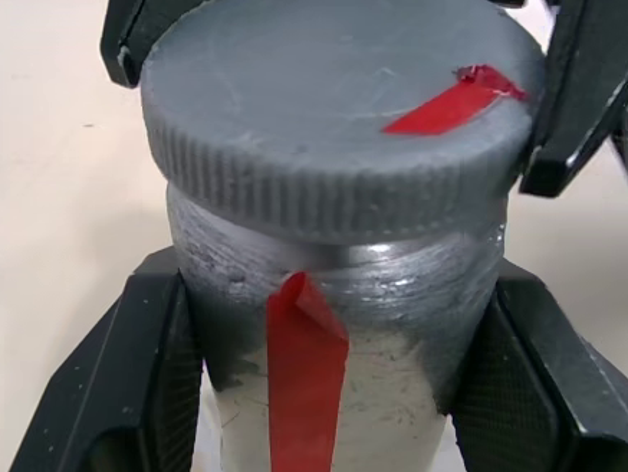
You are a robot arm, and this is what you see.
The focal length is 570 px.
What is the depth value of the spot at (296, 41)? 2.7 inches or so.
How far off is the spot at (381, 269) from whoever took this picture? Roughly 2.4 inches from the viewpoint.
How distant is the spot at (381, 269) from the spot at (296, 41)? Roughly 1.2 inches.
